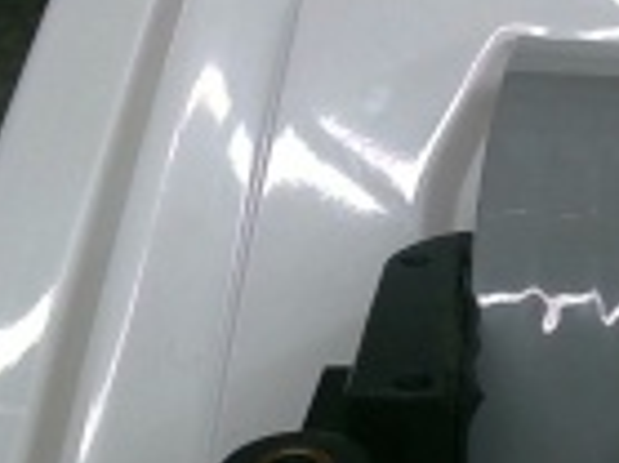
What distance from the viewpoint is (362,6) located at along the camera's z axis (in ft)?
0.522

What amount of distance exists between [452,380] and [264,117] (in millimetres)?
77

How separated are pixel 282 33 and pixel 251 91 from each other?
0.045 feet

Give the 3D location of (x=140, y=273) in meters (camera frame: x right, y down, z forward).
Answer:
(-0.020, 0.005, 0.128)

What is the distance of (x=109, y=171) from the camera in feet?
0.426

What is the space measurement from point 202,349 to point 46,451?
0.075ft

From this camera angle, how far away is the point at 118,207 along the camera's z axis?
0.431 ft

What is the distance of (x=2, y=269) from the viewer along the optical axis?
0.382ft

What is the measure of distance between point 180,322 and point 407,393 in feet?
0.179

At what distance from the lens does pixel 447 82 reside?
0.147 meters

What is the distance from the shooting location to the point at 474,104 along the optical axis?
0.470 ft

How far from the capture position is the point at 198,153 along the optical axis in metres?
0.142

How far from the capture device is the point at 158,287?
0.416ft

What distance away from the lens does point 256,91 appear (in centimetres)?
15.0

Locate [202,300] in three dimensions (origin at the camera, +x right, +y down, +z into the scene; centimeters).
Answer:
(-1.3, 0.9, 12.6)

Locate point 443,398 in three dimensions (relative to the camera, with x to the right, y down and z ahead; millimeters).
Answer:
(10, 13, 74)

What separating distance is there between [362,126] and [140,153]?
1.22 inches
